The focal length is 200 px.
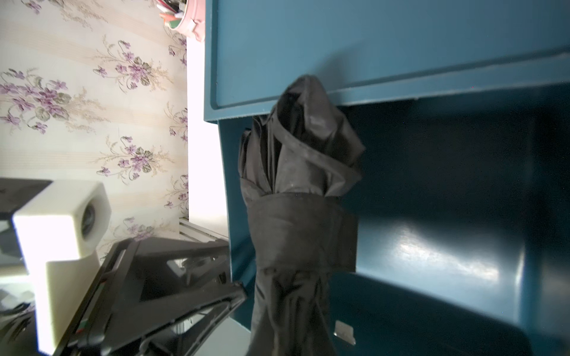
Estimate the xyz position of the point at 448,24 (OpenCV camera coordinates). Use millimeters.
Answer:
(54, -48, 67)

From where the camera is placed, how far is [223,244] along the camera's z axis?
180 mm

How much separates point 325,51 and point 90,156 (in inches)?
24.66

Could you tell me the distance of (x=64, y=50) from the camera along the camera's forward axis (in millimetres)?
439

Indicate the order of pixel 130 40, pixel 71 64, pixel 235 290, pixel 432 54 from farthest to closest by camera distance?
pixel 130 40
pixel 71 64
pixel 235 290
pixel 432 54

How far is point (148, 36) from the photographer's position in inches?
21.90

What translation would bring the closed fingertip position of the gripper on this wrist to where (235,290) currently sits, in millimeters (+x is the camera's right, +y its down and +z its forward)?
(-39, 29, 55)

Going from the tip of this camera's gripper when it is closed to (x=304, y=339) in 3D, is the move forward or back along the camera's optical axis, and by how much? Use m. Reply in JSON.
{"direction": "back", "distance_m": 0.033}

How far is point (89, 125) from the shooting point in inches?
18.75

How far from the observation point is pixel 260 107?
113 millimetres

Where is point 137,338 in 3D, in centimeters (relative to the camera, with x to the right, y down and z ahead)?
(-8.8, 8.9, 11.8)

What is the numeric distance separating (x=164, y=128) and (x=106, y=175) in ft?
0.611

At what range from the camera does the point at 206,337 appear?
0.150 metres

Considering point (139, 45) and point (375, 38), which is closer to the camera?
point (375, 38)

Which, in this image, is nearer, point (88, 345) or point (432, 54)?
point (432, 54)

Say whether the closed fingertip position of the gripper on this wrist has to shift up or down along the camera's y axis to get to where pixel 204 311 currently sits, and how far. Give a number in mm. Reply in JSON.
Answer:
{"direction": "down", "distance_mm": 45}

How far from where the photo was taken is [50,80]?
0.425 m

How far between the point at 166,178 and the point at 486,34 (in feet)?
2.305

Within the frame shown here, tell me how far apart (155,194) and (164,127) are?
0.189 metres

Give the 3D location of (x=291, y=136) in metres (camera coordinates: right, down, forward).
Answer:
(0.002, -0.014, 0.074)

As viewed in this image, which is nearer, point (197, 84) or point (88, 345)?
point (88, 345)

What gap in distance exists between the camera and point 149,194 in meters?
0.582

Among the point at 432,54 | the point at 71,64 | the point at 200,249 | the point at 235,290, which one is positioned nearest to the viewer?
the point at 432,54

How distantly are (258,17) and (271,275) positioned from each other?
125 mm

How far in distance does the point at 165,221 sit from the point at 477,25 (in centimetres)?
73.1

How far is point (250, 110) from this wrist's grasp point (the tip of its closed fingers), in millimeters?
93

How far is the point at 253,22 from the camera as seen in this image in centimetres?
11.6
